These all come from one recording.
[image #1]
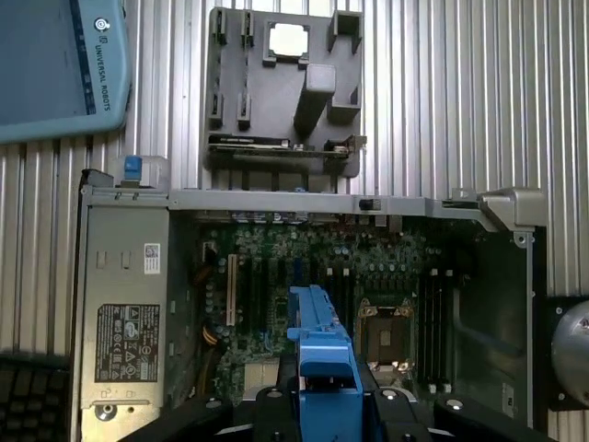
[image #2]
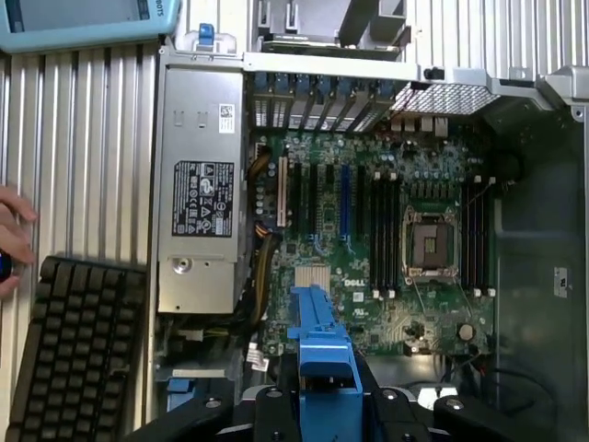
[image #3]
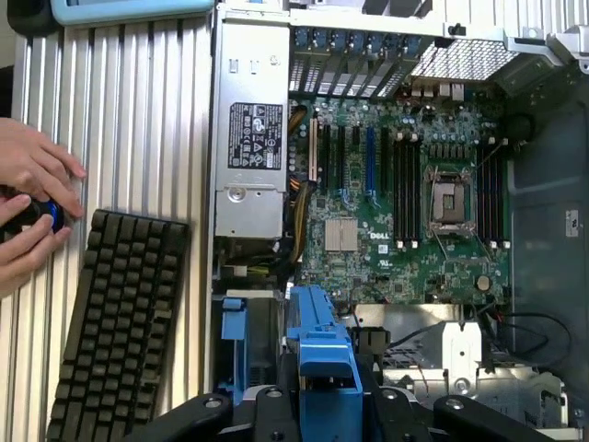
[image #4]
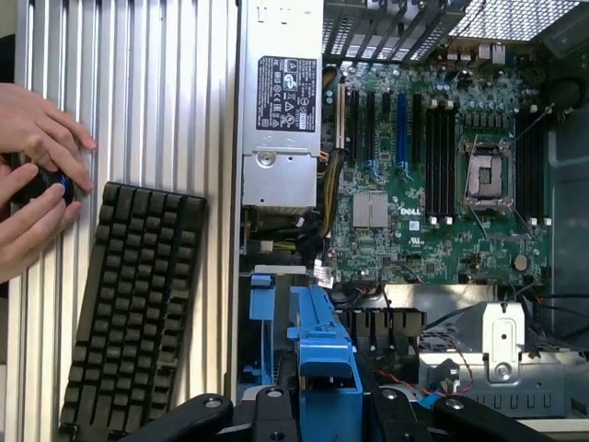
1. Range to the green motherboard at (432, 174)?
About 46.8 centimeters
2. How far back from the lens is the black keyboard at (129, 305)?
About 42.7 centimeters
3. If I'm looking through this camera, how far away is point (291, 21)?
About 31.1 centimeters
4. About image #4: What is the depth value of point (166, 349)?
About 42.9 centimeters
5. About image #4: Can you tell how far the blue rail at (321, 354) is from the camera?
About 11.1 centimeters
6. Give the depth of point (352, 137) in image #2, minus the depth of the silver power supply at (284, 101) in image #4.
16.5 centimeters
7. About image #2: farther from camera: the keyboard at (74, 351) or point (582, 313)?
The keyboard at (74, 351)
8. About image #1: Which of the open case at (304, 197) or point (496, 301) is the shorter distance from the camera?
The open case at (304, 197)
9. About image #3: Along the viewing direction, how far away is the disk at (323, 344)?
About 11.5 centimeters
